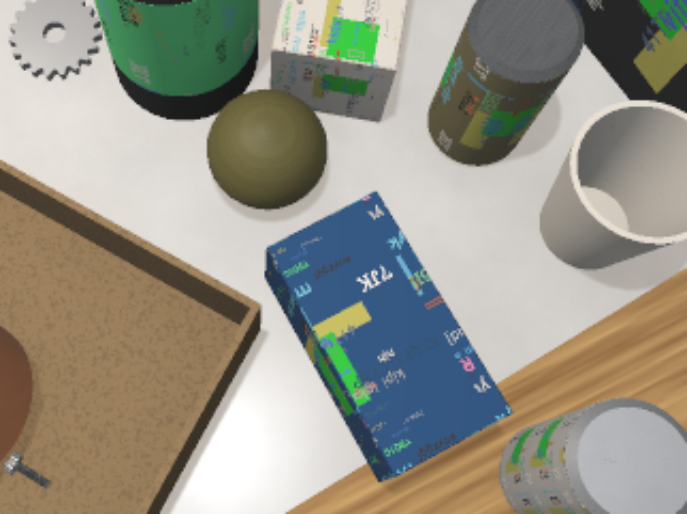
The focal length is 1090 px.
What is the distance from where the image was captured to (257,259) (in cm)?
62.2

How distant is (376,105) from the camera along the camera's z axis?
0.62m

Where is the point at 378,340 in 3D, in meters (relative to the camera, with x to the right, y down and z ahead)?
(0.015, 0.039, 0.543)

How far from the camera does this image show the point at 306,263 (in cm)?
54.9

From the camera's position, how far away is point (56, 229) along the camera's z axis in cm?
61.3

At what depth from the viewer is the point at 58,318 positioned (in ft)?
1.98

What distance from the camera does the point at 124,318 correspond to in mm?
605

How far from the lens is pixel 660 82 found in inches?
41.96

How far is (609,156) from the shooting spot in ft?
1.98

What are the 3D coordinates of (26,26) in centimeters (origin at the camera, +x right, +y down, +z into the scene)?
(-19.1, -13.9, 63.5)

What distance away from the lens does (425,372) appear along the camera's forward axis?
1.777 ft
